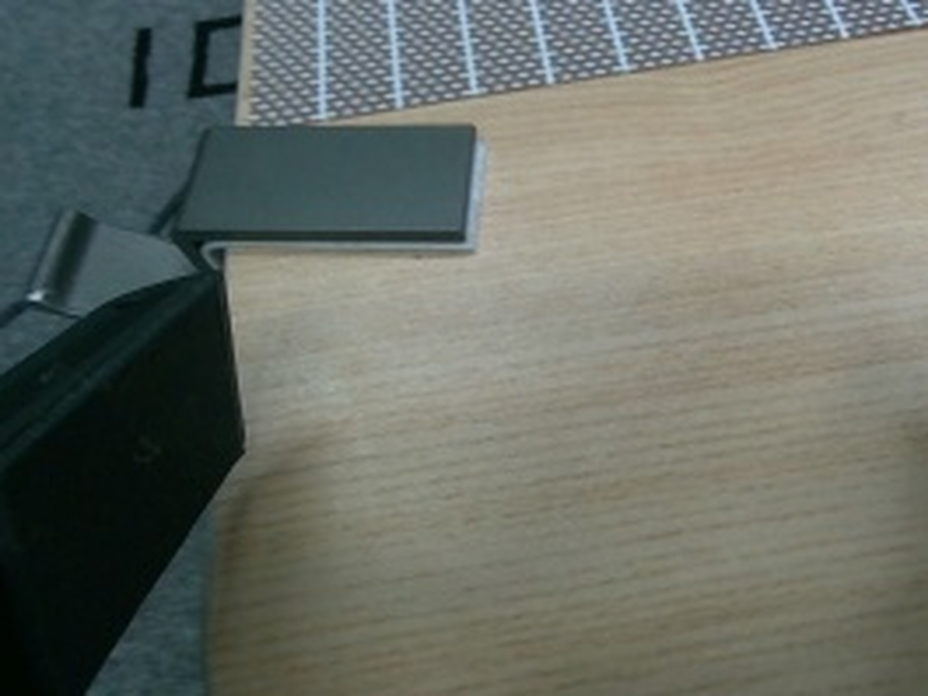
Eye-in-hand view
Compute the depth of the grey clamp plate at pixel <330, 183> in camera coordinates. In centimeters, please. 11.6
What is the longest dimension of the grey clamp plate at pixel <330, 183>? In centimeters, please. 4.6
